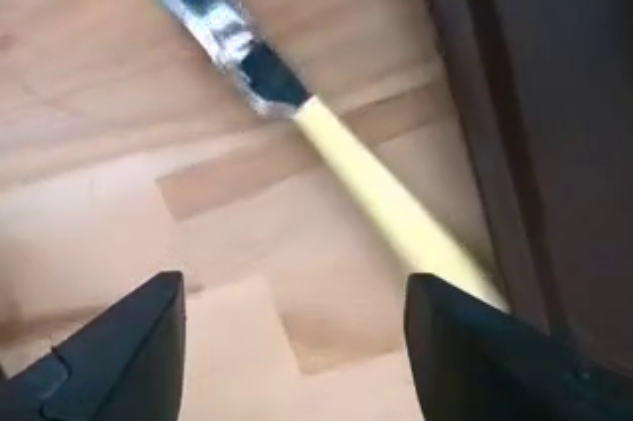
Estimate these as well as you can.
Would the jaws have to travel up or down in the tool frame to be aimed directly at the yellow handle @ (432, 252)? down
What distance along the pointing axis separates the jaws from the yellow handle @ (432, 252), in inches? 3.7 in
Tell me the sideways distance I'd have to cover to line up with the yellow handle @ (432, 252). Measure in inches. 2.0 in right
